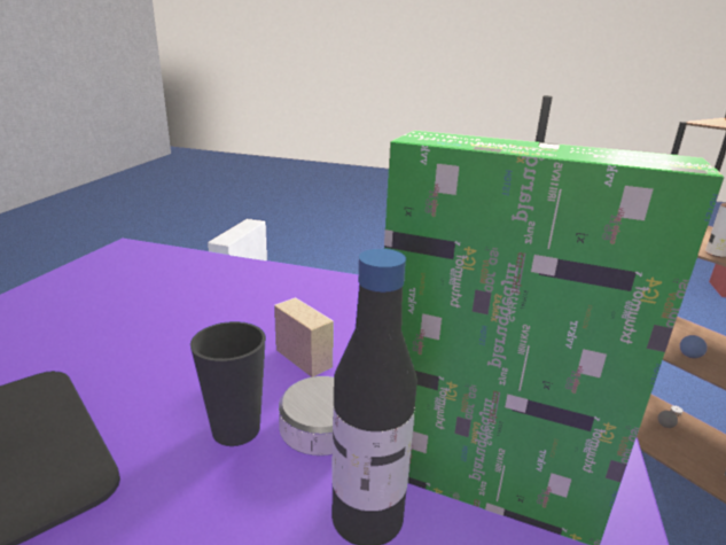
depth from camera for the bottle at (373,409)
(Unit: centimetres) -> 33.1 centimeters
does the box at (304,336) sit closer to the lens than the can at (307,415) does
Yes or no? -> no
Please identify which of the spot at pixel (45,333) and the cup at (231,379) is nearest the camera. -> the cup at (231,379)
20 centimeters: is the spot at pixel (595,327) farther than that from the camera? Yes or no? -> yes
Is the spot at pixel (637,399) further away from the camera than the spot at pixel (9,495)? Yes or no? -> no
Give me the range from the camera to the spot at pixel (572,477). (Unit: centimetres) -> 37.7 centimeters
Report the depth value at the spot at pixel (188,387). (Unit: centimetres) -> 55.6 centimeters
